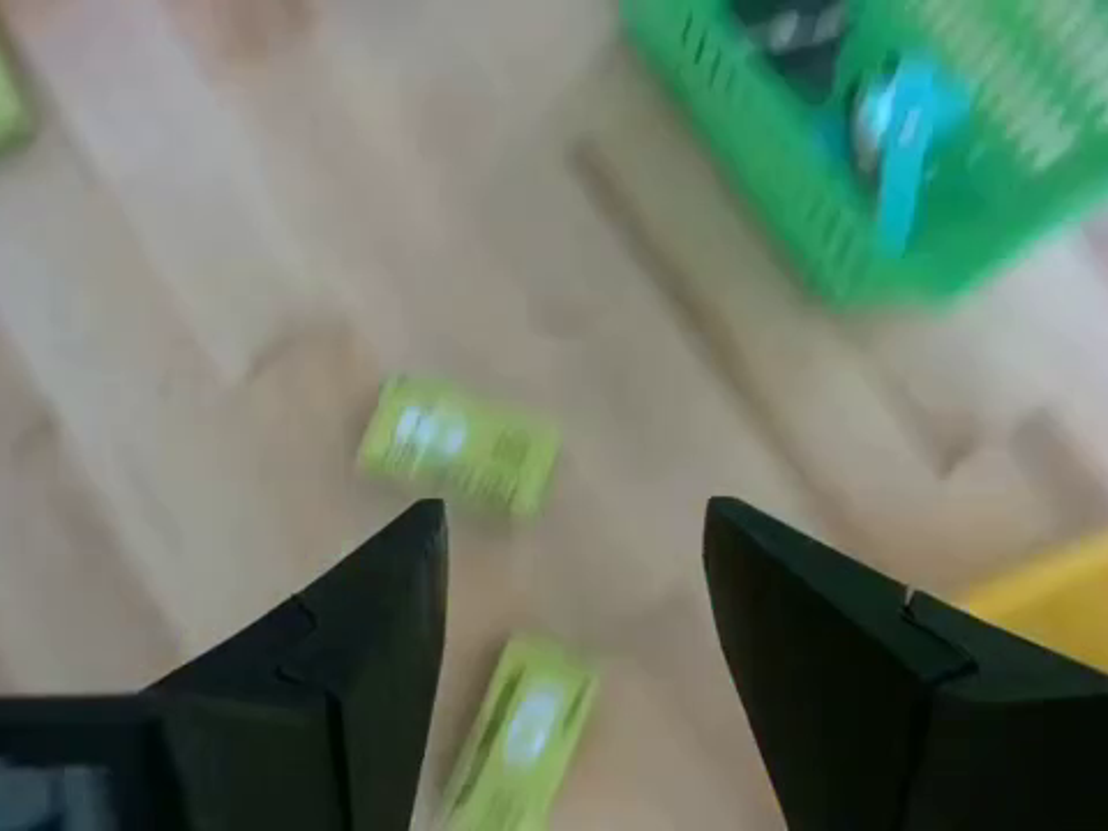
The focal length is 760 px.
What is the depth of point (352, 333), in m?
0.23
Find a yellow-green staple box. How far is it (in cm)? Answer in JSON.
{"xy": [467, 448], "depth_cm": 21.6}
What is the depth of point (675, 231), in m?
0.24
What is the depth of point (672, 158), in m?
0.25
